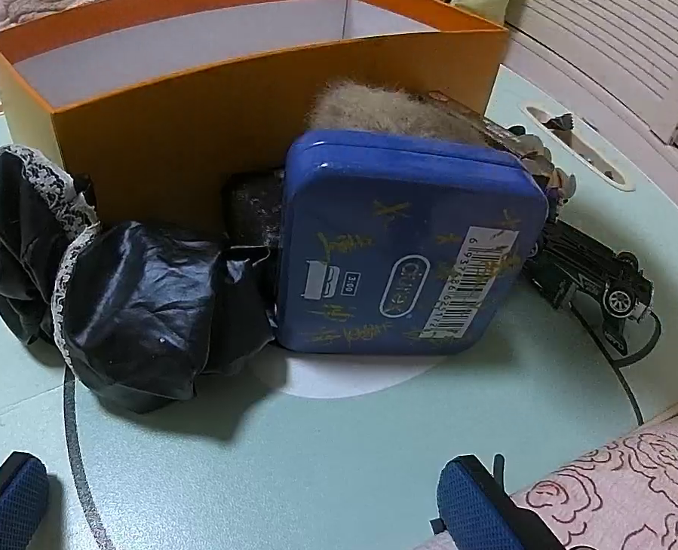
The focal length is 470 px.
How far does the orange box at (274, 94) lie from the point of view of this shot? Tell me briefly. Close to 14.8 cm.
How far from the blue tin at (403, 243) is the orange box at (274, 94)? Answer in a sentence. They're about 7.1 cm apart.
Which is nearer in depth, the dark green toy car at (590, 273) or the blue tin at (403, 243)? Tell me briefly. The blue tin, by the look of it.
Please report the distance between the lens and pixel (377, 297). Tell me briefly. Looks like 13.0 cm.
